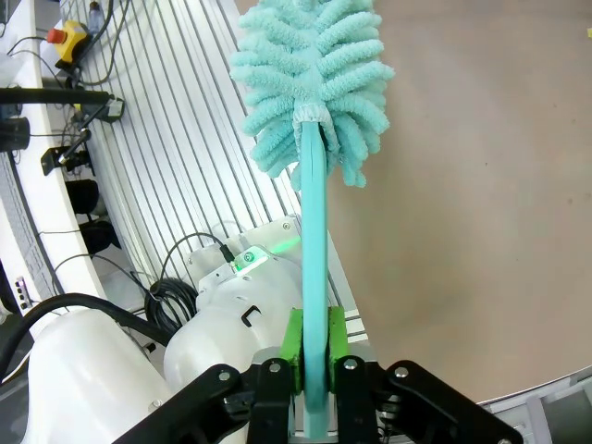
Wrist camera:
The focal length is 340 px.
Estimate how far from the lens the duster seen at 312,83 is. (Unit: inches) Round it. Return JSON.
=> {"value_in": 5}
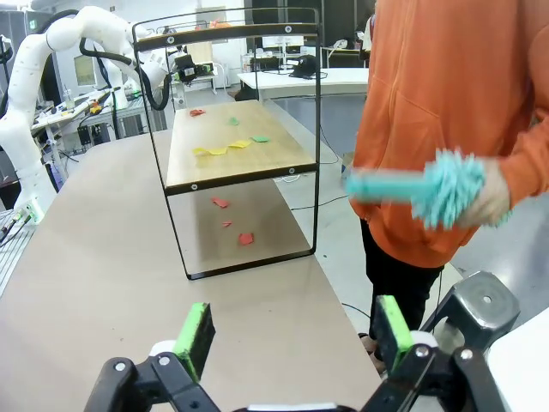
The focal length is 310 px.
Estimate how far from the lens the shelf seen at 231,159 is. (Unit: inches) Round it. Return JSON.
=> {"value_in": 17}
